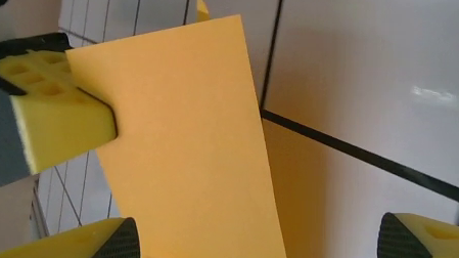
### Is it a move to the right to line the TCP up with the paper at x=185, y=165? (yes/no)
no

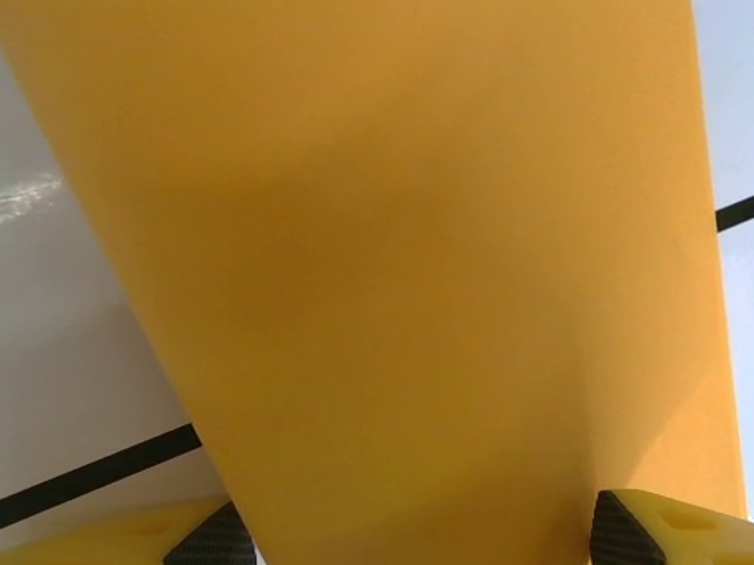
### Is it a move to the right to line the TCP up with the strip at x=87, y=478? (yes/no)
no

